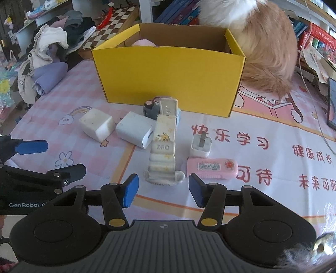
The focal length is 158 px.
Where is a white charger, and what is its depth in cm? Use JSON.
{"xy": [134, 132], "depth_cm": 21.4}
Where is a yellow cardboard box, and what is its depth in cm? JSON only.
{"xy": [168, 73], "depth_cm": 21.6}
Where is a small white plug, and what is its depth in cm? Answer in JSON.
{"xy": [200, 146], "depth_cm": 19.1}
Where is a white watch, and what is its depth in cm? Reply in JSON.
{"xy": [164, 151], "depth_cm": 14.8}
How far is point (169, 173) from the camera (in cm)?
14.9
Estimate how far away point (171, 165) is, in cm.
14.8
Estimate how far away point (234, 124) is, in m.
0.247
